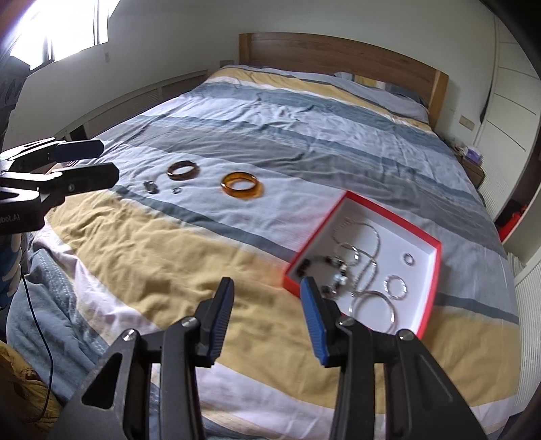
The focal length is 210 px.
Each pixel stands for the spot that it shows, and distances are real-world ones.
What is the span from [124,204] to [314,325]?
1.456 ft

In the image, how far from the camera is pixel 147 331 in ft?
0.694

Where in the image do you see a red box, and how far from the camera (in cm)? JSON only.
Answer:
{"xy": [316, 233], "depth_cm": 29.7}

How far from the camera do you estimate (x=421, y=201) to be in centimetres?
40.4

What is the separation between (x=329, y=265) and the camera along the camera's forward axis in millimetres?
293

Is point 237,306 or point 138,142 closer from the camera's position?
point 237,306

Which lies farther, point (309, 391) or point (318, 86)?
point (318, 86)

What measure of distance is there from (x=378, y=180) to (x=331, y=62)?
1.480m

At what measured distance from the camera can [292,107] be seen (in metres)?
0.837

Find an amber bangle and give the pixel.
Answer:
[239,192]

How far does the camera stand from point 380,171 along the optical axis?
485 mm

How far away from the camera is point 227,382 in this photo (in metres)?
0.182

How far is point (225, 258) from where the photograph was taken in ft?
0.974

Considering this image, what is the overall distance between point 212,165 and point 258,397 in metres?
0.456

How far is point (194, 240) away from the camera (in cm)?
31.3

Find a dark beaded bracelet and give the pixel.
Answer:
(325, 267)

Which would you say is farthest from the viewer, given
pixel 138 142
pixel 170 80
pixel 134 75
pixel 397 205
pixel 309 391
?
pixel 170 80

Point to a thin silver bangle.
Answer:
[372, 305]

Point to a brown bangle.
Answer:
[183,176]

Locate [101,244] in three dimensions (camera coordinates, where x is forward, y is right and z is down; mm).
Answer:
(291, -305, 31)

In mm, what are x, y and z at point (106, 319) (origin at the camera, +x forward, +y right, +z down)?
(204, -226, 128)

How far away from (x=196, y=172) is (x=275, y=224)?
0.769 feet
